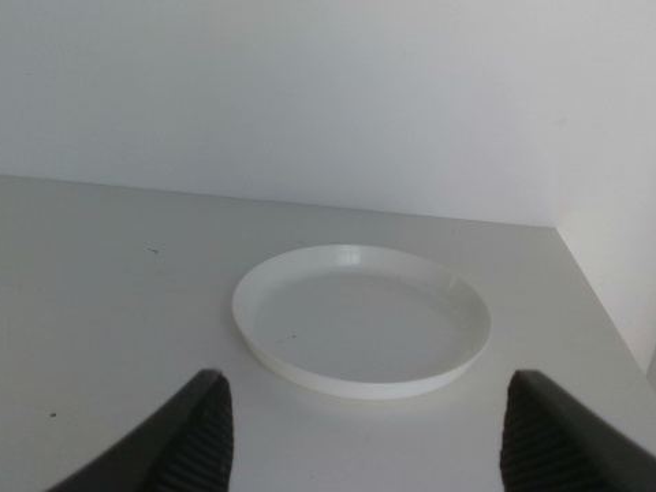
### What depth would a depth sensor at the camera report for the white bowl located at (361, 317)? Reply in plain English.
Its depth is about 46.2cm.

### Give the depth of the spot at pixel (558, 74) relative to the camera. Reply in plain English.
It's roughly 58.0cm from the lens.

### Depth of the spot at pixel (10, 103) from the viewer? Reply in plain English.
It's 64.4cm away.

